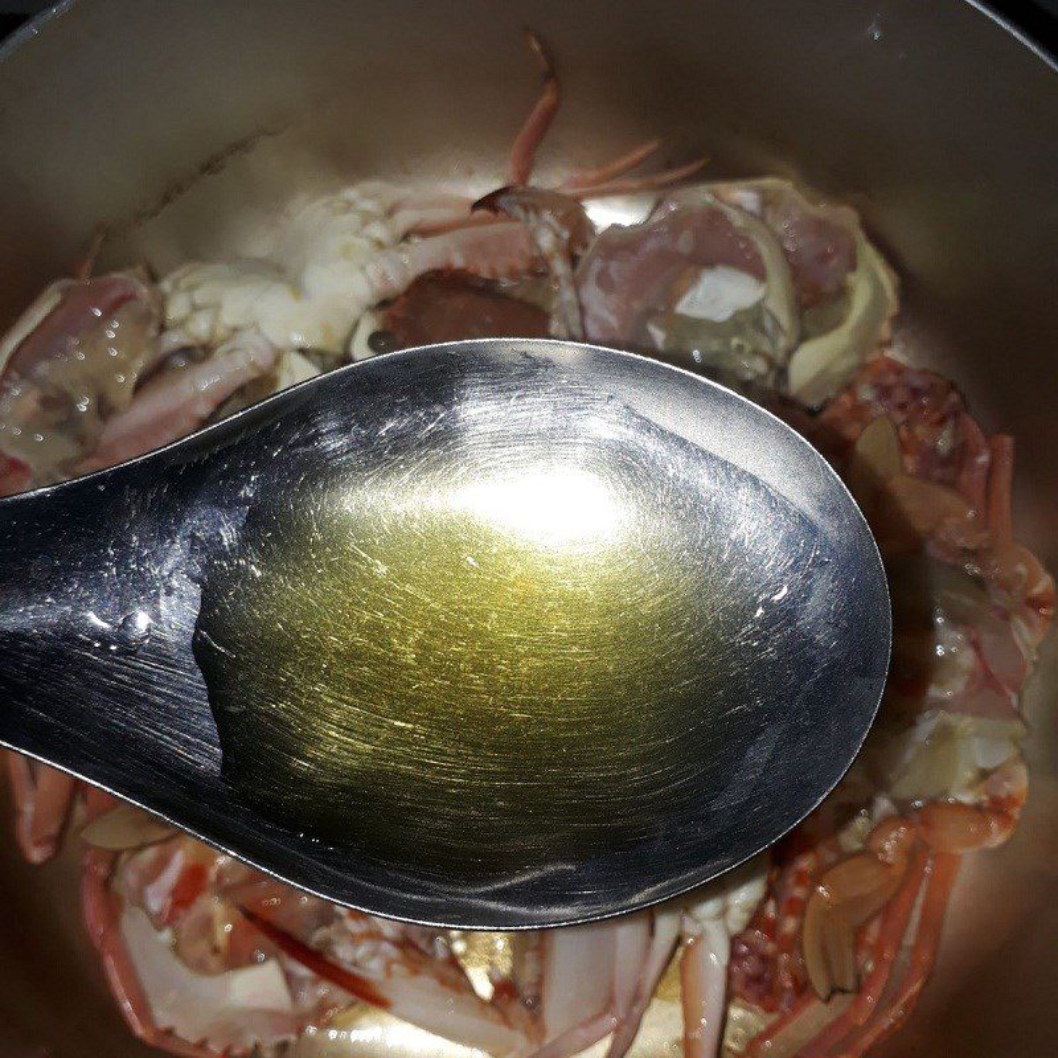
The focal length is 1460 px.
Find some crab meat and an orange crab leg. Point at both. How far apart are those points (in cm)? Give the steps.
Crab meat: pixel (742, 286), depth ~ 27.7 cm
Orange crab leg: pixel (534, 121), depth ~ 29.5 cm
Difference across the image ~ 5.4 cm
Depth difference = 29.5 - 27.7 = 1.8 cm
Distance = sqrt(difference across the image**2 + depth difference**2) = sqrt(5.4**2 + 1.8**2) = 5.7 cm
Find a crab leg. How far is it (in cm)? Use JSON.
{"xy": [180, 401], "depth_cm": 28.1}
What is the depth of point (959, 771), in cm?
26.6
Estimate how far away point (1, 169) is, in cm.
26.3
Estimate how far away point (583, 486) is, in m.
0.241
